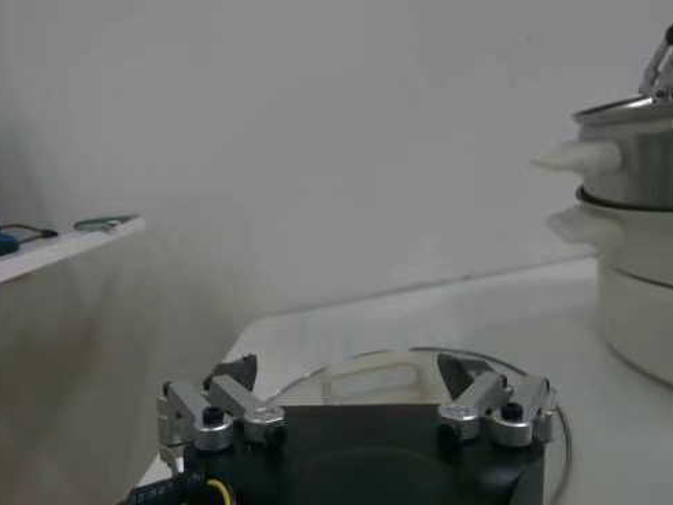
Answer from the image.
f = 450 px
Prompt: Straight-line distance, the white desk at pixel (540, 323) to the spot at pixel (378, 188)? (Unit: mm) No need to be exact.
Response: 302 mm

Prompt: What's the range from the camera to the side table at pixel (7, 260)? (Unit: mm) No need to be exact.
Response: 424 mm

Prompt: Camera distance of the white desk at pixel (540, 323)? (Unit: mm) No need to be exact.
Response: 518 mm

